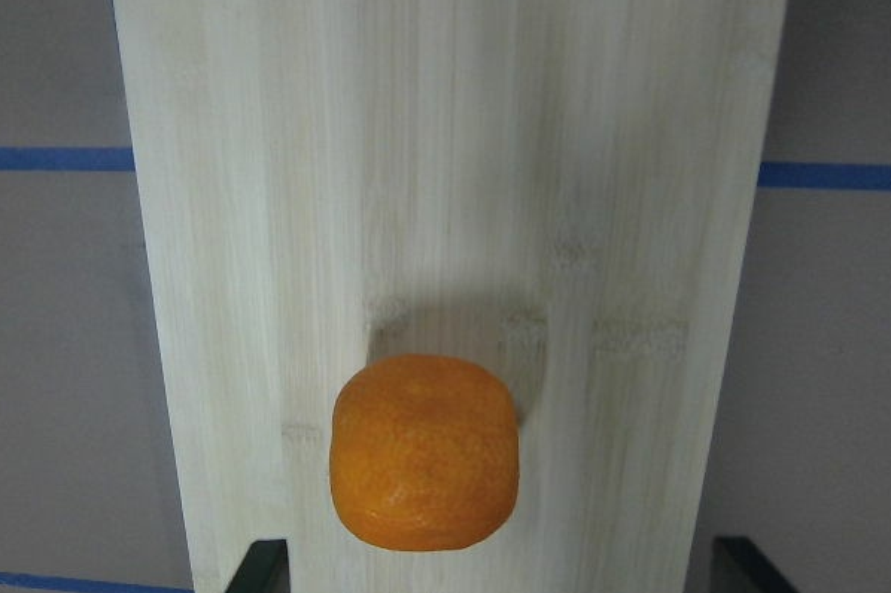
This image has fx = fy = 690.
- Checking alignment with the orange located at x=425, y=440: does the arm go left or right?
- left
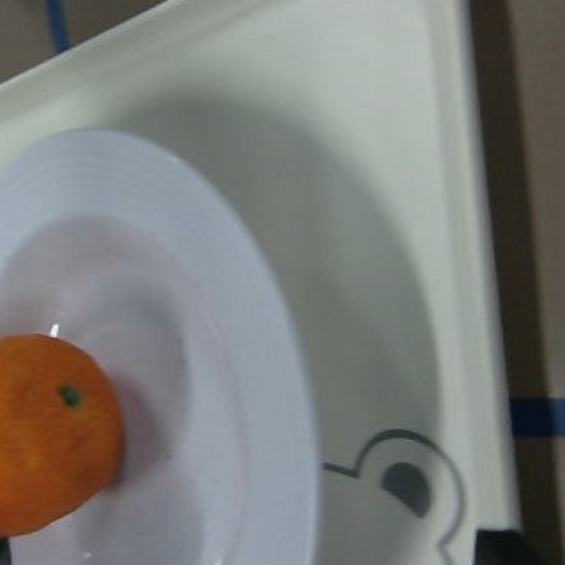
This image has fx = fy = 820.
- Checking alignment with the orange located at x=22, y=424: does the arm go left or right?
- left
